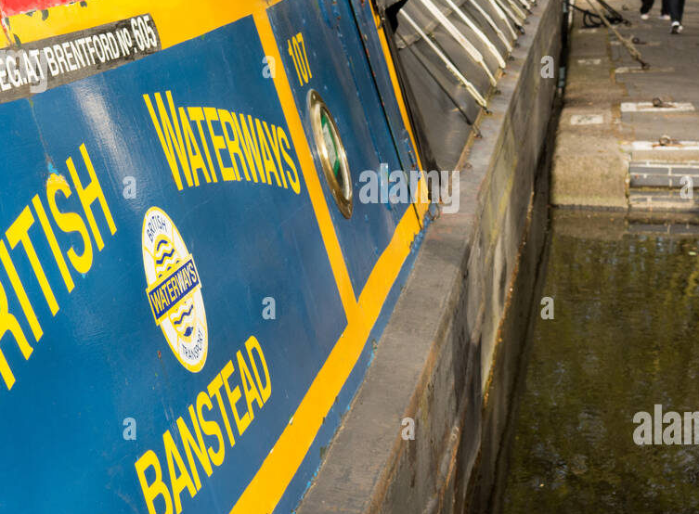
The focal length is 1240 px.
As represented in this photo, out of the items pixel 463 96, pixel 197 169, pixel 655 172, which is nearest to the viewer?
pixel 197 169

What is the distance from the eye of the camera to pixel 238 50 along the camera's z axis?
2913 millimetres

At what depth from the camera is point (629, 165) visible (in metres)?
8.92

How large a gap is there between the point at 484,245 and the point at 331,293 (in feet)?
7.31

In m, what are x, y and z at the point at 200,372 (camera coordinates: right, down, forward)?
(-0.27, 0.21, 2.31)

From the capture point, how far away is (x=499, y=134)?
6.20 m

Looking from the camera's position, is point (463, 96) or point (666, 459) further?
point (463, 96)

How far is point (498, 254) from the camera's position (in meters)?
6.14

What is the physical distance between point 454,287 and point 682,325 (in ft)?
10.1

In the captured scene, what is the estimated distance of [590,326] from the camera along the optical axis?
691 centimetres

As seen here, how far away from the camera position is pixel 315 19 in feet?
12.3

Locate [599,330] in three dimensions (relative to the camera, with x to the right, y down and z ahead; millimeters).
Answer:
(1380, 408, 6818)

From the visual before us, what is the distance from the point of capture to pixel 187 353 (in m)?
2.28

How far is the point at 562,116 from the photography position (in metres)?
10.5

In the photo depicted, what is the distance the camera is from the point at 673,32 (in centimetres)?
1548

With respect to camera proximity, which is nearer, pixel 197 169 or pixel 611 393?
pixel 197 169

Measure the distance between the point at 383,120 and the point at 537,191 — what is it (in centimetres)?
498

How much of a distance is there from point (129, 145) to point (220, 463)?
1.97ft

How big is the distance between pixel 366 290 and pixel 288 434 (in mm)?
974

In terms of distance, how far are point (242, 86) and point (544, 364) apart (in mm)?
3905

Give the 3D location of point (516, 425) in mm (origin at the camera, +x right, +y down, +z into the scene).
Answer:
(783, 789, 5802)

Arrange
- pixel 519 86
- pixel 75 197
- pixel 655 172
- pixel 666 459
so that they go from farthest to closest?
pixel 655 172, pixel 519 86, pixel 666 459, pixel 75 197
